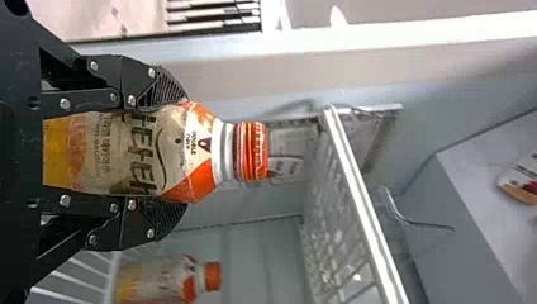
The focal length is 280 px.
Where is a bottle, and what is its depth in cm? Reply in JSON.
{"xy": [169, 280], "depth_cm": 34.4}
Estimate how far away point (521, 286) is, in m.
0.309
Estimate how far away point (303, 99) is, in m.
0.301
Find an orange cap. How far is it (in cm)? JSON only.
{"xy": [248, 169], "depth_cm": 13.6}
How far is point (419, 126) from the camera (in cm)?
36.6
